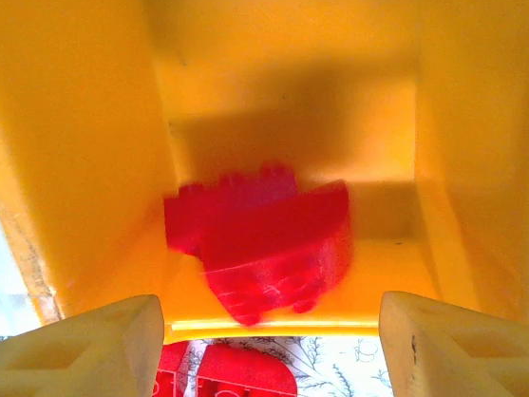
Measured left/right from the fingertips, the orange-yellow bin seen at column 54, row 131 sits fifty-two millimetres left.
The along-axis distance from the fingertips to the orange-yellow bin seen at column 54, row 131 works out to sixteen millimetres.
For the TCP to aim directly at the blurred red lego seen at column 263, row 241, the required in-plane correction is two millimetres left and seven millimetres up.
